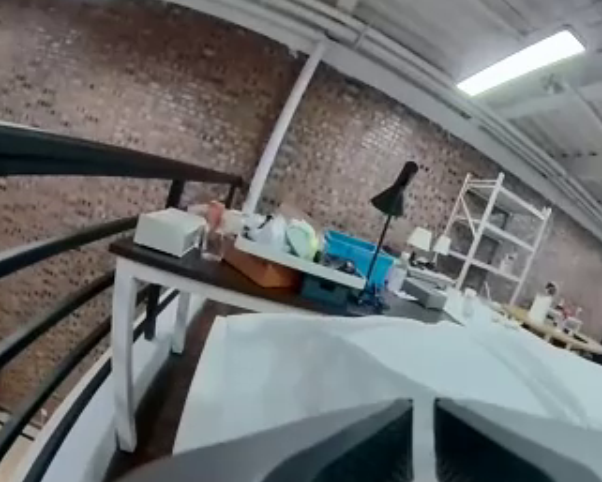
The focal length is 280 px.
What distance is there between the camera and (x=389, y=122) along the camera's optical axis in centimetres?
289.3

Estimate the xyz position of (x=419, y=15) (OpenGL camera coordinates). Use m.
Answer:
(0.890, 2.121, -2.123)

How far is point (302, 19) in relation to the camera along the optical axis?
2624 mm

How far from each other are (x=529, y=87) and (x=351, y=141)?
1.882m

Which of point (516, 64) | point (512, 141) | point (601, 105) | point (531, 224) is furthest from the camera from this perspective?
point (531, 224)

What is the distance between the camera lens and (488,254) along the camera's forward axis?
3.160m

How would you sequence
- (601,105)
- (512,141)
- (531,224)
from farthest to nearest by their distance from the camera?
(531,224) > (512,141) > (601,105)

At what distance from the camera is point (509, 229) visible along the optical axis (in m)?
3.116

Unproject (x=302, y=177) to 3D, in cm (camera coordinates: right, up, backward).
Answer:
(0.3, 64.2, -294.8)

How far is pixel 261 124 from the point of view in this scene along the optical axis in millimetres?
2871

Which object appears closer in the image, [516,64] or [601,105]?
[516,64]

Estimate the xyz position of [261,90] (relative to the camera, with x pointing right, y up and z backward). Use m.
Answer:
(-0.458, 1.470, -2.820)

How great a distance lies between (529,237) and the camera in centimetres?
314.2

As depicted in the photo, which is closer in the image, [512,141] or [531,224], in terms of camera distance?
[512,141]

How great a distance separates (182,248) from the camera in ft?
2.746

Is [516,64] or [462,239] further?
[462,239]

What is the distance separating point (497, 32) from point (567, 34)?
1138 millimetres

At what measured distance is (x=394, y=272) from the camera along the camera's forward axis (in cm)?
122.4

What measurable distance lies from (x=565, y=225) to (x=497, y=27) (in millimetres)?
3367

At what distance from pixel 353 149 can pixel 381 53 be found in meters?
0.992

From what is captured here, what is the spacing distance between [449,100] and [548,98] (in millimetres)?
1079

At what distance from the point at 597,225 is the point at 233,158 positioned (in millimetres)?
5618

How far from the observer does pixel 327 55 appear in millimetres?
2746
